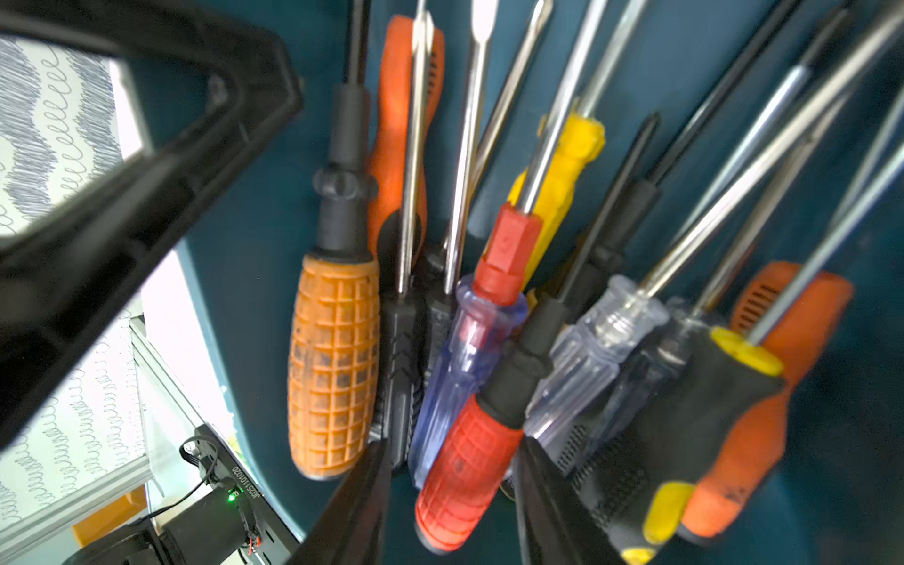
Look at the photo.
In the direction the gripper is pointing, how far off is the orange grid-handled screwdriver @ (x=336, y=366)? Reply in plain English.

The orange grid-handled screwdriver @ (x=336, y=366) is 0.008 metres ahead.

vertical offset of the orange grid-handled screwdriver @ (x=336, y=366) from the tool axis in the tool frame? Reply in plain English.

Moving 0.026 metres up aligns it.

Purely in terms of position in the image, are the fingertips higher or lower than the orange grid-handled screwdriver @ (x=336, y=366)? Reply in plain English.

The fingertips are lower in the image.

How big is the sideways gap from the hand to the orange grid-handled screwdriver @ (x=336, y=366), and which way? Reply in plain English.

Something like 0.032 metres to the left.

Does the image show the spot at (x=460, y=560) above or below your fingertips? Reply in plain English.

In the image, the spot at (x=460, y=560) is below the fingertips.

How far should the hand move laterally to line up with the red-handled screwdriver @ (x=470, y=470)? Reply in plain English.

My estimate is 0.006 metres to the right.

